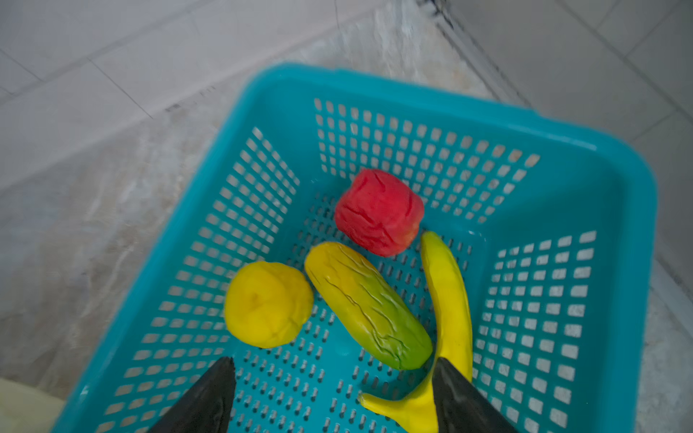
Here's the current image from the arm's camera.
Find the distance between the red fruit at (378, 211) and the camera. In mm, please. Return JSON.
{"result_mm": 189}
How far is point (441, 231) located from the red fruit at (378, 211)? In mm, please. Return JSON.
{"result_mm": 91}
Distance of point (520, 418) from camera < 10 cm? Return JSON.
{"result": false}
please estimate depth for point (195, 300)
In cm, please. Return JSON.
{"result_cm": 18.6}
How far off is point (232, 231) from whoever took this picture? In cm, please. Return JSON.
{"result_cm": 20.2}
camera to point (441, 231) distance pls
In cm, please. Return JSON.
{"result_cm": 24.2}
